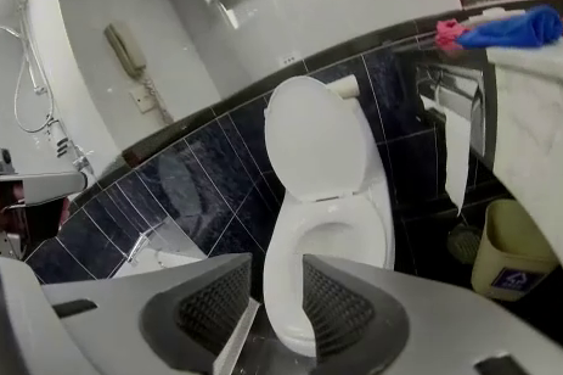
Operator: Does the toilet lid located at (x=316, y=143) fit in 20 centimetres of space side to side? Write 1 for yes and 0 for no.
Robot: 0
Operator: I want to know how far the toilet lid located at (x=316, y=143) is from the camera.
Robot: approx. 62.4 centimetres
